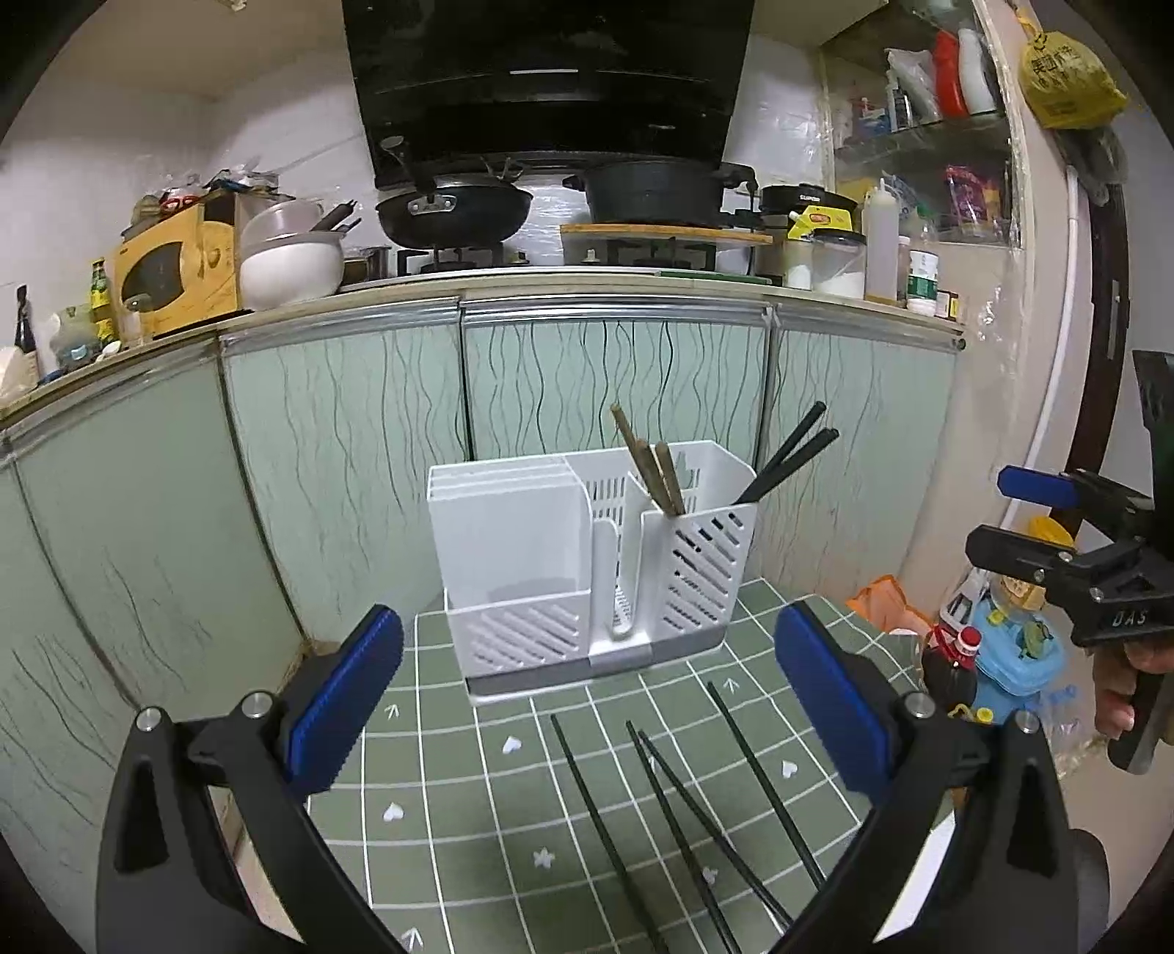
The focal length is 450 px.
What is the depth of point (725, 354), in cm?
62.5
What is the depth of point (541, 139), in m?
0.864
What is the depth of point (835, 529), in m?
0.757
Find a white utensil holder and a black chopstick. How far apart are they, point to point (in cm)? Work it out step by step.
White utensil holder: pixel (666, 577), depth: about 33.4 cm
Black chopstick: pixel (752, 759), depth: about 28.4 cm
Offset across the image: about 15.6 cm
Depth offset = 33.4 - 28.4 = 5.0 cm
Straight-line distance = sqrt(offset across the image^2 + depth offset^2) = sqrt(15.6^2 + 5.0^2) = 16.4 cm
